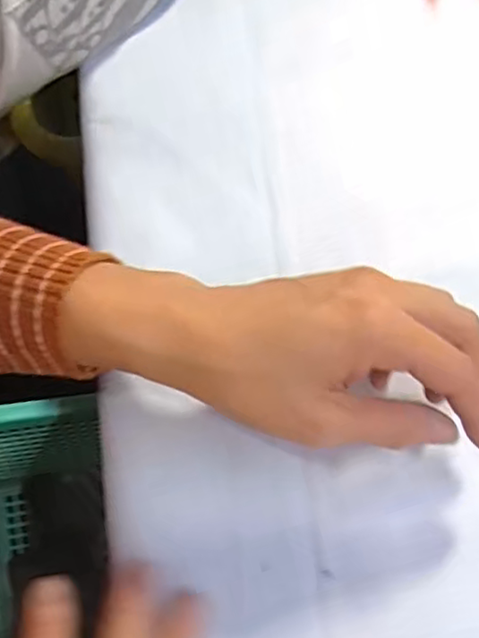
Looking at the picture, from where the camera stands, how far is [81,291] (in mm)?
249

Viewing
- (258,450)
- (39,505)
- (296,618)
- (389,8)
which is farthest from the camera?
(39,505)

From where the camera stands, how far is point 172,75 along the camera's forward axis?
0.372 meters

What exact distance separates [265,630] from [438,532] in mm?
87

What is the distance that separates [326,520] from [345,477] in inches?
0.84

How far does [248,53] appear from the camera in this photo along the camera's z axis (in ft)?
1.229

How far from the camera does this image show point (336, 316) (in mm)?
221

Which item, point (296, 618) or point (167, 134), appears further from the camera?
point (167, 134)

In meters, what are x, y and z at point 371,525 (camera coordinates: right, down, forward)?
(0.059, 0.092, 0.267)

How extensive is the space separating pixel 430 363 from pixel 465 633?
12.3cm

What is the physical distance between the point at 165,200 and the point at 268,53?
0.346 ft

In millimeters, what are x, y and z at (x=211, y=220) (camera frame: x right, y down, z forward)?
(-13, -49, 344)

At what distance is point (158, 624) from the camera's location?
246 millimetres

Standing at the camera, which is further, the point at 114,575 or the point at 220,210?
the point at 220,210

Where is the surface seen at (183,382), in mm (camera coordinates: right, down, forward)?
(-21, 25, 239)

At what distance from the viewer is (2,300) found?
0.829ft

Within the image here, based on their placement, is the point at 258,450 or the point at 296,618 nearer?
the point at 296,618

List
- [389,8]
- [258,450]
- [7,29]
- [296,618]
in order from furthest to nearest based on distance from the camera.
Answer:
[389,8], [7,29], [258,450], [296,618]

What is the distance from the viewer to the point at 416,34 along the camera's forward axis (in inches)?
14.71

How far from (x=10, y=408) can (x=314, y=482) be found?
0.196m

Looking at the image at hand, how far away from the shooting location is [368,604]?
25.4 centimetres

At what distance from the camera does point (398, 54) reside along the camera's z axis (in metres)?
0.371

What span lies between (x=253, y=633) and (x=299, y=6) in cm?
33.3
